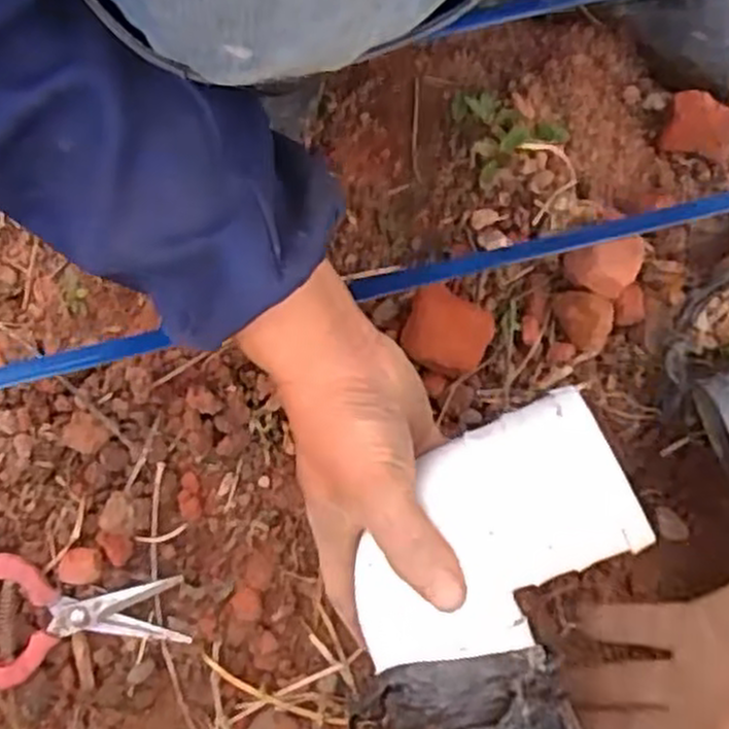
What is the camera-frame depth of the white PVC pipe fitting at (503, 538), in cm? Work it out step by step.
Edge pixels: (358, 618), (629, 482)
Actual span across the view ≈ 13.7 cm
Span in the image = sqrt((629 - 358)^2 + (618 - 482)^2) = 303 px
Focal length ≈ 810 px
Depth = focal length * actual span / span in the image = 810 * 13.7 / 303 = 36.6 cm
